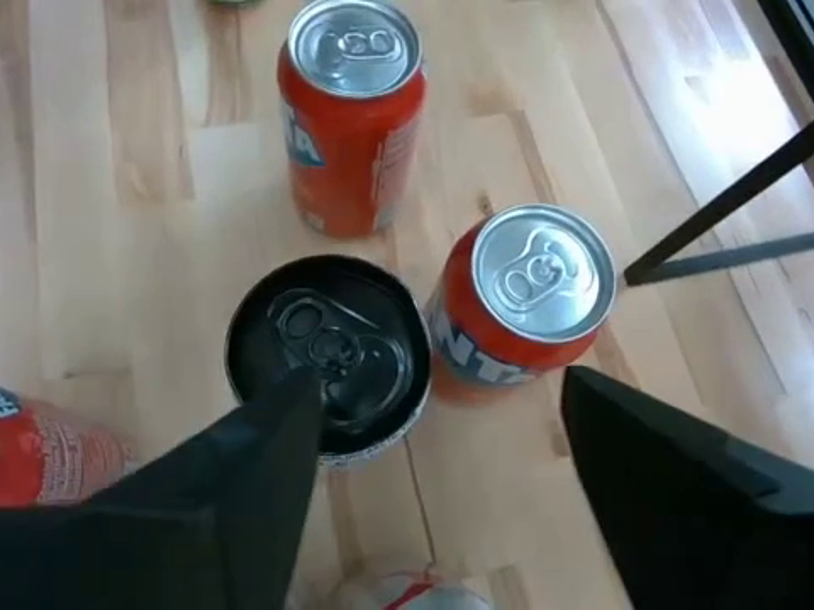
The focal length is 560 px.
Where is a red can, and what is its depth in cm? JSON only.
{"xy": [351, 82], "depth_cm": 22.0}
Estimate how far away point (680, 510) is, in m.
0.07
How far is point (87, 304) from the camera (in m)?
0.30
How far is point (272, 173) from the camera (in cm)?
33.7
